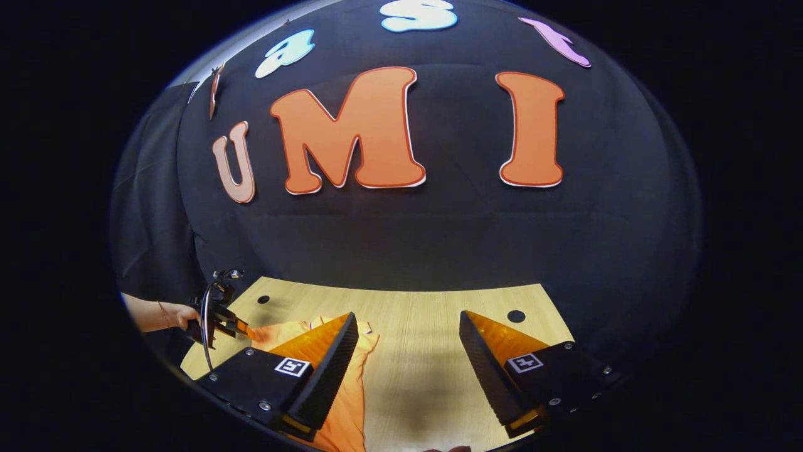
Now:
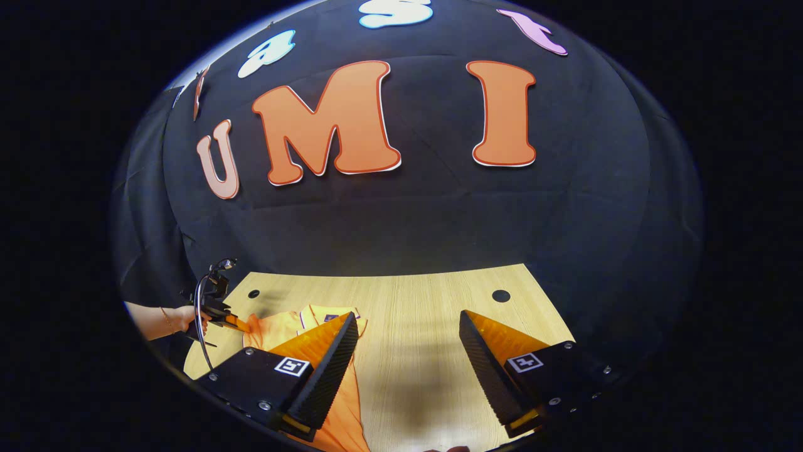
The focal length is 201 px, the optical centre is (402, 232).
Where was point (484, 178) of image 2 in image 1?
[510, 198]
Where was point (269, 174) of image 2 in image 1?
[286, 182]
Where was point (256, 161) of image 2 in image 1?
[273, 167]
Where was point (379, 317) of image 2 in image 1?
[391, 331]
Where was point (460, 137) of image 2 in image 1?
[487, 154]
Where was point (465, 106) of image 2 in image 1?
[494, 121]
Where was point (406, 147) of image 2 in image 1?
[431, 162]
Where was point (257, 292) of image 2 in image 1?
[267, 298]
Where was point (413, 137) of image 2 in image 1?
[438, 151]
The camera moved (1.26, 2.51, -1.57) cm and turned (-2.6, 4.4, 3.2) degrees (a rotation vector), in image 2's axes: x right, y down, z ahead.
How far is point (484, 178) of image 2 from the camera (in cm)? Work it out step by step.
Same point in image 1: (510, 198)
Lens distortion: too large to triangulate
Estimated depth ≈ 43.6 cm
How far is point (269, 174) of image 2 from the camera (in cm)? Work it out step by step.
Same point in image 1: (286, 182)
Lens distortion: too large to triangulate
Estimated depth ≈ 43.3 cm
